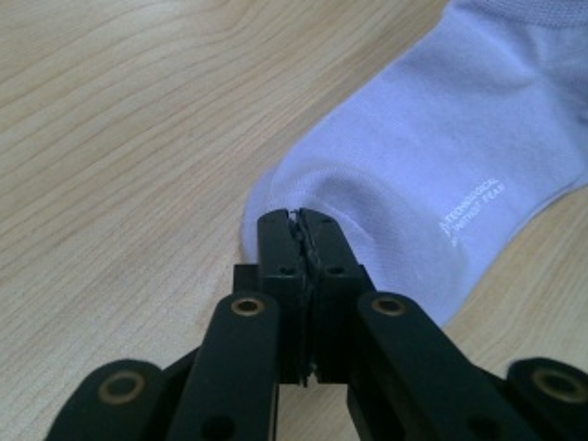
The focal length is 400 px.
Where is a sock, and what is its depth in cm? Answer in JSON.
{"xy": [491, 124], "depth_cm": 16.5}
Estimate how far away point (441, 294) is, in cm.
12.9
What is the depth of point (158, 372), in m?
0.06
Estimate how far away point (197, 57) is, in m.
0.18
